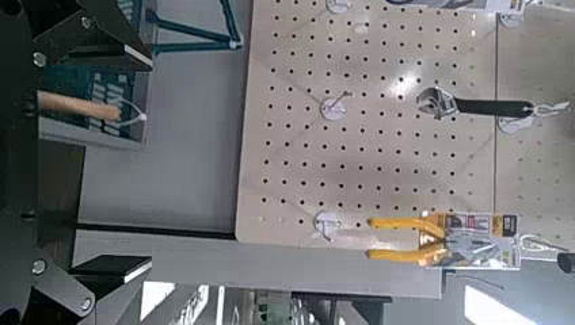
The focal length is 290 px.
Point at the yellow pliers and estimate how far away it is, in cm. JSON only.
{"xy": [431, 251], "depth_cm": 35.3}
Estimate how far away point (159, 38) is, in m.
0.493
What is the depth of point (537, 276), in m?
1.213
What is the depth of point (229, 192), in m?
0.474
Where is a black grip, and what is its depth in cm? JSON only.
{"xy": [506, 109], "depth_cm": 37.1}
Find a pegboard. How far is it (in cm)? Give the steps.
Position in the image: (385, 163)
Endpoints: (244, 118), (493, 131)
Apparent size = √((493 − 244)² + (131 − 118)²) = 249 px
Actual size ≈ 39.5 cm
Distance from the camera = focal length × actual size ÷ apparent size = 290 × 39.5 ÷ 249 = 46.0 cm
